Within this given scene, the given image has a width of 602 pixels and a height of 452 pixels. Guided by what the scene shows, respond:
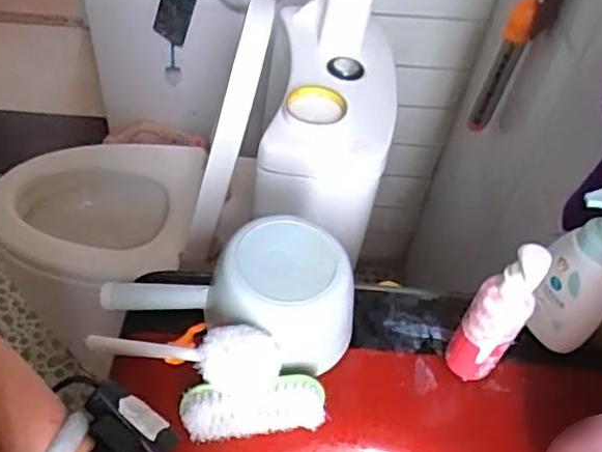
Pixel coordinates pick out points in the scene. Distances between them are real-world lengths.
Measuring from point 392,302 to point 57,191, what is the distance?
0.863m

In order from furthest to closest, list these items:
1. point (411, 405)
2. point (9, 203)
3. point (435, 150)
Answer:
point (435, 150) → point (9, 203) → point (411, 405)

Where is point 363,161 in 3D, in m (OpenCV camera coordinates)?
(0.082, -0.087, 0.841)

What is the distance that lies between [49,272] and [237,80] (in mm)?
490

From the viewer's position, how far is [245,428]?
0.538m

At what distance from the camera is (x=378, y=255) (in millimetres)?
1651

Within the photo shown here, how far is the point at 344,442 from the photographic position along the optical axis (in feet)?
1.883

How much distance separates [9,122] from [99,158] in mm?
872

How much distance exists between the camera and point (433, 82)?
1289 millimetres

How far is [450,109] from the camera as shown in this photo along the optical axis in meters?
1.318

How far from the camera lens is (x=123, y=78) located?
1573 millimetres

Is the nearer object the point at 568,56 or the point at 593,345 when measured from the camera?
the point at 593,345

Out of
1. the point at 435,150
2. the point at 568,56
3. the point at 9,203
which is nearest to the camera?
the point at 568,56

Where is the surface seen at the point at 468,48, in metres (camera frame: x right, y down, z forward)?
(0.317, -0.338, 1.216)

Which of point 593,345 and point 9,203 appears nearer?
point 593,345

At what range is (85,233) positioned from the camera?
49.85 inches

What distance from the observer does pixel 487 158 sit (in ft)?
3.883

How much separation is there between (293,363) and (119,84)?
4.065 feet

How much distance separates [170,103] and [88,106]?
97.1cm

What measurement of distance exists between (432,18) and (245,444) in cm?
89.3

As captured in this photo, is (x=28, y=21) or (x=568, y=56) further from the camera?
(x=28, y=21)

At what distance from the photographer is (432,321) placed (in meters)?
0.658

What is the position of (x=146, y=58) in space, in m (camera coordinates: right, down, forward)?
(-0.386, -0.416, 1.515)
